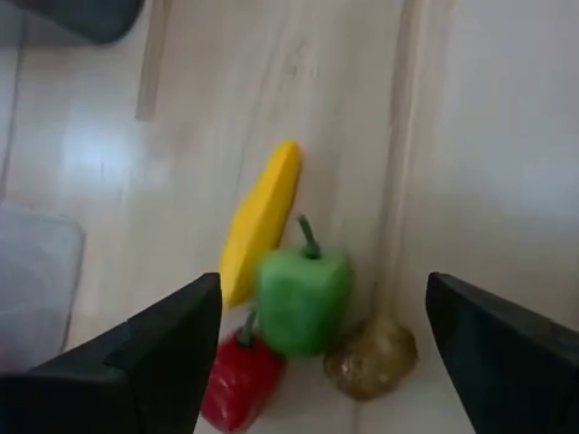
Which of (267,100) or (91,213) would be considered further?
(91,213)

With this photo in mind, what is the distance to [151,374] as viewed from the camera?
6.5 cm

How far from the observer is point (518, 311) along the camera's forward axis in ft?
0.261

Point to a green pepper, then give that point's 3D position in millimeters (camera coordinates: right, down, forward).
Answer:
(305, 295), at (5, 23, 115)

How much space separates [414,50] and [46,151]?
0.610ft

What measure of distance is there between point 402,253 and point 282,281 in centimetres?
4.2

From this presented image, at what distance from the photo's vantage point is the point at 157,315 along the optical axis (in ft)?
0.256

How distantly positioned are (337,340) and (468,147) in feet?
0.244

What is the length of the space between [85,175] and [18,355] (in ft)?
0.280

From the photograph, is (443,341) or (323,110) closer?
(443,341)

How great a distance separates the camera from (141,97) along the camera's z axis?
0.180 metres

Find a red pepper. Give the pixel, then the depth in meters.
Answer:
(239,376), 0.126 meters

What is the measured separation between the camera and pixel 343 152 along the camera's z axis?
0.458 feet

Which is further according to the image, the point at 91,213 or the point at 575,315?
the point at 91,213

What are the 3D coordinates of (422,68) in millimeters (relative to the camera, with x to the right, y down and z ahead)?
(45, -50, 130)

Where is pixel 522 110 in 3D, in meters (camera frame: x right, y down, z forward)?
(0.071, -0.032, 0.118)

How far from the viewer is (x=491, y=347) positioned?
0.077 metres

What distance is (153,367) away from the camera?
6.5 centimetres

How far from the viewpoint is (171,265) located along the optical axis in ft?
0.546
